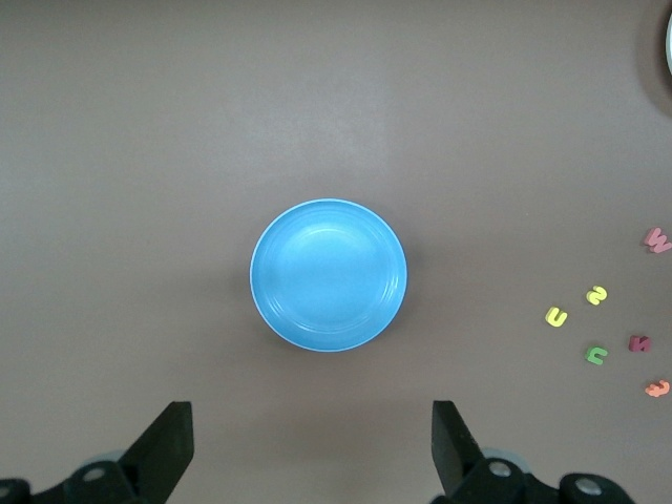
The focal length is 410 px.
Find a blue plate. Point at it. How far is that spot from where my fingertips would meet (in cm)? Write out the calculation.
Where the fingertips would meet: pixel (313, 410), depth: about 16.4 cm
Blue plate: pixel (328, 268), depth: about 53.0 cm
Ahead = object depth - fingertip depth = 53.0 - 16.4 = 36.6 cm
Right of the fingertips: about -0.4 cm
Down from the fingertips: about -4.7 cm
Distance = sqrt(ahead^2 + right^2 + down^2) = sqrt(36.6^2 + (-0.4)^2 + (-4.7)^2) = 36.9 cm
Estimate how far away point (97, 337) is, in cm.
53.8
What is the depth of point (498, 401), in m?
0.581
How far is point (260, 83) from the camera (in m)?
0.497
